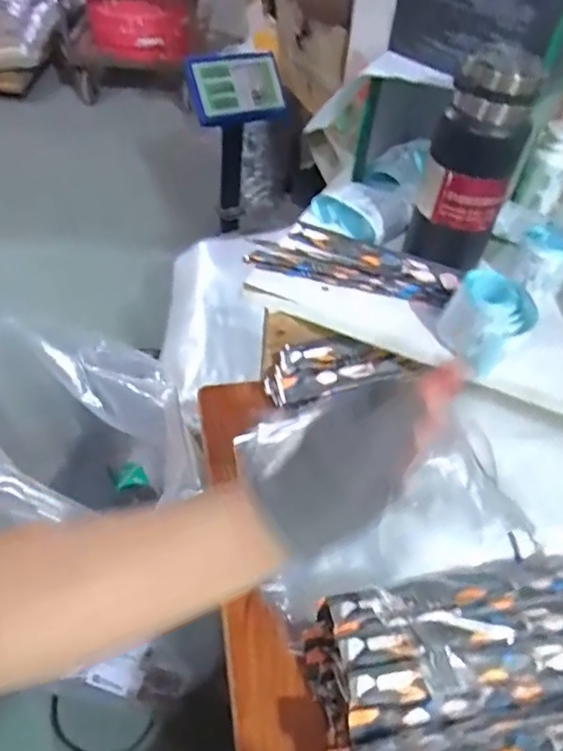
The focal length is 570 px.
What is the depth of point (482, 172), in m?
0.514
